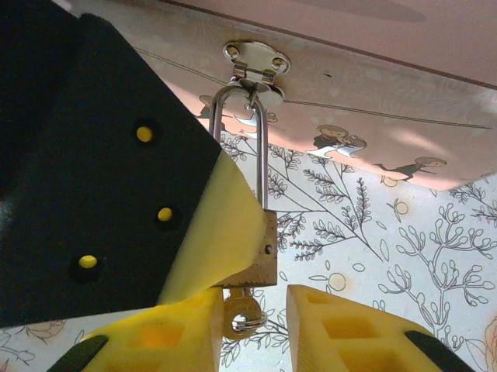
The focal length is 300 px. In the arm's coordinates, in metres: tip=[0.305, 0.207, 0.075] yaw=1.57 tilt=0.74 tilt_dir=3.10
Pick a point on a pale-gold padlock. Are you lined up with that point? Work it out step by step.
Pale-gold padlock: pixel (262, 250)
Going straight down, the gripper lands at: (254, 300)
Gap right in the picture ≈ 0.003 m
Gap up in the picture ≈ 0.016 m
Picture right, in the arm's axes = (cos(yaw), sin(yaw)) = (cos(1.57), sin(1.57)) = (0.001, 1.000)
Picture up, in the arm's axes = (-sin(yaw), cos(yaw)) = (-1.000, 0.001)
Move = gap right × picture right + gap up × picture up = 0.003 × (0.001, 1.000) + 0.016 × (-1.000, 0.001) = (-0.016, 0.003) m
Goal = tip + move = (0.305, 0.207) + (-0.016, 0.003) = (0.289, 0.210) m
Distance to move = √((-0.016)² + 0.003²) = 0.016 m
Lined up (within 0.02 m)? 0.016 < 0.02, so yes
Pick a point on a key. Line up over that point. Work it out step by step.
Key: pixel (242, 311)
Going straight down, the gripper lands at: (254, 300)
Gap right in the picture ≈ -0.004 m
Gap up in the picture ≈ -0.003 m
Picture right, in the arm's axes = (cos(yaw), sin(yaw)) = (cos(1.57), sin(1.57)) = (0.001, 1.000)
Picture up, in the arm's axes = (-sin(yaw), cos(yaw)) = (-1.000, 0.001)
Move = gap right × picture right + gap up × picture up = -0.004 × (0.001, 1.000) + (-0.003) × (-1.000, 0.001) = (0.003, -0.004) m
Goal = tip + move = (0.305, 0.207) + (0.003, -0.004) = (0.308, 0.203) m
Distance to move = √(0.003² + (-0.004)²) = 0.005 m
Lined up already (within 0.02 m)? 0.005 < 0.02, so yes
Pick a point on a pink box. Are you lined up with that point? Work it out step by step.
Pink box: pixel (373, 85)
Going straight down, the gripper lands at: (254, 300)
Gap right in the picture ≈ 0.042 m
Gap up in the picture ≈ 0.070 m
Picture right, in the arm's axes = (cos(yaw), sin(yaw)) = (cos(1.57), sin(1.57)) = (0.001, 1.000)
Picture up, in the arm's axes = (-sin(yaw), cos(yaw)) = (-1.000, 0.001)
Move = gap right × picture right + gap up × picture up = 0.042 × (0.001, 1.000) + 0.070 × (-1.000, 0.001) = (-0.070, 0.042) m
Goal = tip + move = (0.305, 0.207) + (-0.070, 0.042) = (0.235, 0.249) m
Distance to move = √((-0.070)² + 0.042²) = 0.082 m
Lined up (within 0.02 m)? 0.082 ≥ 0.02, so no
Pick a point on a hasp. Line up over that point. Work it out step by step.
Hasp: pixel (257, 56)
Going straight down, the gripper lands at: (254, 300)
Gap right in the picture ≈ 0.002 m
Gap up in the picture ≈ 0.081 m
Picture right, in the arm's axes = (cos(yaw), sin(yaw)) = (cos(1.57), sin(1.57)) = (0.001, 1.000)
Picture up, in the arm's axes = (-sin(yaw), cos(yaw)) = (-1.000, 0.001)
Move = gap right × picture right + gap up × picture up = 0.002 × (0.001, 1.000) + 0.081 × (-1.000, 0.001) = (-0.081, 0.002) m
Goal = tip + move = (0.305, 0.207) + (-0.081, 0.002) = (0.224, 0.209) m
Distance to move = √((-0.081)² + 0.002²) = 0.081 m
Lined up already (within 0.02 m)? 0.081 ≥ 0.02, so no
